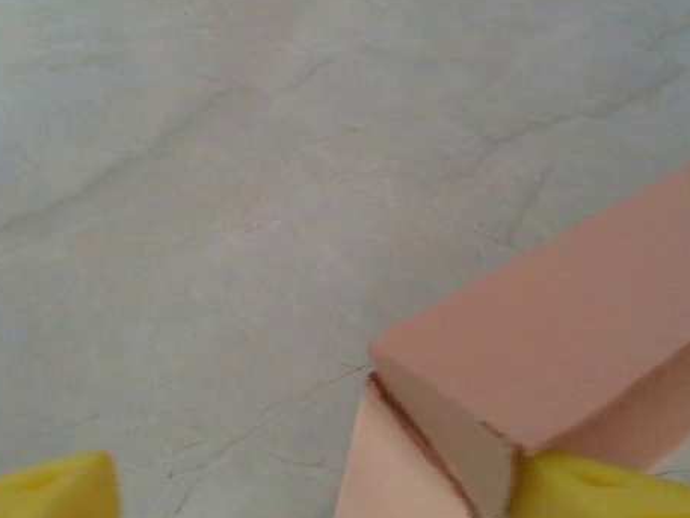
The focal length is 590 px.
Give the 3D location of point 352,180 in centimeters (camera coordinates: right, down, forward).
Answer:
(0.3, -3.8, 28.6)

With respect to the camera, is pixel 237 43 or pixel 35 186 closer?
pixel 35 186

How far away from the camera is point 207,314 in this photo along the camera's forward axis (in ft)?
0.763

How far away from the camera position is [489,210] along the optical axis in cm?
28.1

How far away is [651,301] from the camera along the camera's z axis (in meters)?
0.111

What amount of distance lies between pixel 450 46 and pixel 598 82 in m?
0.089

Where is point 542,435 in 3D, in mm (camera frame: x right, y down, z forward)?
(29, 26, 90)

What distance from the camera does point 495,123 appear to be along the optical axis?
32.2 centimetres

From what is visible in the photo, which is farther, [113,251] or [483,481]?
[113,251]

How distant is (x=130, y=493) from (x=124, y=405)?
31 mm

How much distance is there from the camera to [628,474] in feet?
0.267

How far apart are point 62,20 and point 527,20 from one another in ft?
0.974

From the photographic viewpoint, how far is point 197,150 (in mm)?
292

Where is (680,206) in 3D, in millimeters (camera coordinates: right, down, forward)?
(75, -12, 137)

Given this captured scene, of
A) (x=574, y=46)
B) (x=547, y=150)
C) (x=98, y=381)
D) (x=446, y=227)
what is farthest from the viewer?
(x=574, y=46)

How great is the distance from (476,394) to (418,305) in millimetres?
146

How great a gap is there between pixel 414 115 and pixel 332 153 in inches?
2.15

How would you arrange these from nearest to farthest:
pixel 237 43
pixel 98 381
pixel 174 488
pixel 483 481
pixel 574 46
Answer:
pixel 483 481 → pixel 174 488 → pixel 98 381 → pixel 237 43 → pixel 574 46

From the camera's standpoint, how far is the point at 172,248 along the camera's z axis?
0.826ft

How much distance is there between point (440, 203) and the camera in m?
0.281

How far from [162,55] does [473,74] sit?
0.182 meters

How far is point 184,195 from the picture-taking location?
27.2cm
